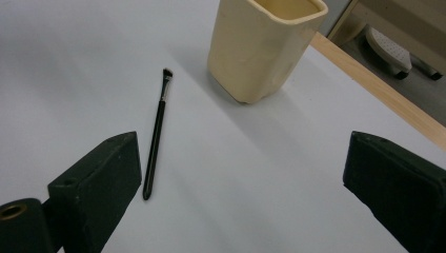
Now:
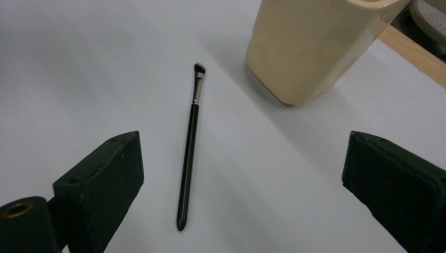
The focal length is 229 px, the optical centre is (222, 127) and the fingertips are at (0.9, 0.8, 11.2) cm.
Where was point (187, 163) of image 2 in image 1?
[153, 147]
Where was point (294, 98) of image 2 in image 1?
[246, 97]
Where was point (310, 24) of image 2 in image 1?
[249, 36]
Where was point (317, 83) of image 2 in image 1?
[261, 83]
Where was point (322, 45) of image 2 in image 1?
[259, 52]
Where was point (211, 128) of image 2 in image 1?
[176, 120]
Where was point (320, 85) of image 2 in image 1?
[265, 86]
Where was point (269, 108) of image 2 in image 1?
[226, 105]
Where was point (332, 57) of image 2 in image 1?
[268, 61]
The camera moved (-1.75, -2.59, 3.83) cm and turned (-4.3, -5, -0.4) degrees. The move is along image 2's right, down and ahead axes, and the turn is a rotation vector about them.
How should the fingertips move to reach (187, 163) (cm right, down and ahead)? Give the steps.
In image 1: (153, 147)
Lens distortion: small
With the camera's turn undone = (153, 147) rotated by (4.3, 5, 0.4) degrees = (174, 129)
Shift in y = 129 − 163 = -34 px
Pixels from centre = 129 − 127 = 2 px
Depth = (focal length × move down − pixels from centre × move ahead) / shift = (229 × (-2.59) − 2 × 3.83) / (-34) = (-593.11 − 7.66) / (-34) = -600.77 / (-34) = 17.7 cm
Right of the camera = (x − centre x) × depth / focal length = (187 − 222) × 17.7 / 229 = -2.7 cm
Down from the camera = (y − centre y) × depth / focal length = (163 − 127) × 17.7 / 229 = 2.8 cm
Offset = (right, down, depth) − fingertips = (-2.7, 2.8, 17.7) − (0.9, 0.8, 11.2) = (-3.6, 2.0, 6.5) cm
Would the fingertips close on that exact spot? no
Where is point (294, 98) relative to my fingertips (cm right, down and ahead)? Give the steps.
In image 1: (246, 97)
Lens distortion: small
With the camera's turn undone = (246, 97) rotated by (4.3, 5, 0.4) degrees = (267, 79)
Shift in x = 267 − 294 = -27 px
Pixels from centre = 267 − 222 = 45 px
Depth = (focal length × move right − pixels from centre × move ahead) / shift = (229 × (-1.75) − 45 × 3.83) / (-27) = (-400.75 − 172.35) / (-27) = -573.1 / (-27) = 21.2 cm
Right of the camera = (x − centre x) × depth / focal length = (294 − 222) × 21.2 / 229 = 6.7 cm
Down from the camera = (y − centre y) × depth / focal length = (98 − 127) × 21.2 / 229 = -2.7 cm
Offset = (right, down, depth) − fingertips = (6.7, -2.7, 21.2) − (0.9, 0.8, 11.2) = (5.8, -3.5, 10.0) cm
Would the fingertips close on that exact spot? no
